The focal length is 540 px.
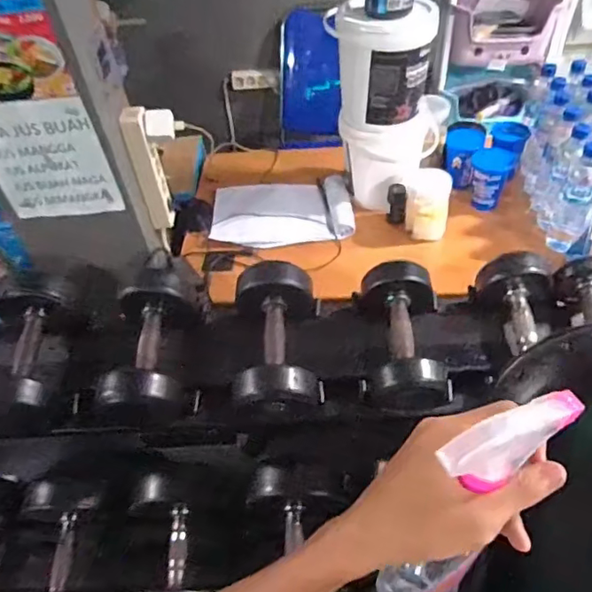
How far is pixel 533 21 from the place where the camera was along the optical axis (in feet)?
6.978

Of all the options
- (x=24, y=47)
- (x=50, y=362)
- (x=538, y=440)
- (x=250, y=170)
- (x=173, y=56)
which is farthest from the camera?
(x=173, y=56)

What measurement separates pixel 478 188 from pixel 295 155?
54.7 cm

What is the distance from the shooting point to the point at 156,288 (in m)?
0.957

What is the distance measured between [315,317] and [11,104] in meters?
0.630

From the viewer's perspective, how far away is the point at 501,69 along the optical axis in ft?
7.266

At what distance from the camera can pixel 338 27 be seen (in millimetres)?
1133

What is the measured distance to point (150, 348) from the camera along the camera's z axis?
93.3cm

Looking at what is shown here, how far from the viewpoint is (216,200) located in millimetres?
1406

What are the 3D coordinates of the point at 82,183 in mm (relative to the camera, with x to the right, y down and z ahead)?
(-409, -213, 1077)

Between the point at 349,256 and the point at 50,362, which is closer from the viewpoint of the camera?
the point at 50,362

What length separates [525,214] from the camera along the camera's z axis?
1.283m

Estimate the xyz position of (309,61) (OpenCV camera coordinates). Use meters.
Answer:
(0.070, -1.089, 2.655)

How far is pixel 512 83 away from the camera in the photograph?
229.9 cm

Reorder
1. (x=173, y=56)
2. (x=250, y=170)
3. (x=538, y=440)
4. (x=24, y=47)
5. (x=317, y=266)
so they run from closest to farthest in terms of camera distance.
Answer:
(x=538, y=440) < (x=24, y=47) < (x=317, y=266) < (x=250, y=170) < (x=173, y=56)

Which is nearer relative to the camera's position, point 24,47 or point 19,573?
point 24,47

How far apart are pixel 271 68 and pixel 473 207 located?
143.9cm

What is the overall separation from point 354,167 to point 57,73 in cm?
64.7

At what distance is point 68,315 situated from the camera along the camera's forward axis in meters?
1.018

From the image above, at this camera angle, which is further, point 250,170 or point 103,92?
point 250,170

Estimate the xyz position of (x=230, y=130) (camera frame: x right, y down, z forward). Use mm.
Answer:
(-283, -718, 2472)

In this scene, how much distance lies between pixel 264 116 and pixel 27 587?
2.037 meters

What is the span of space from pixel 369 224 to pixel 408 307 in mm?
411
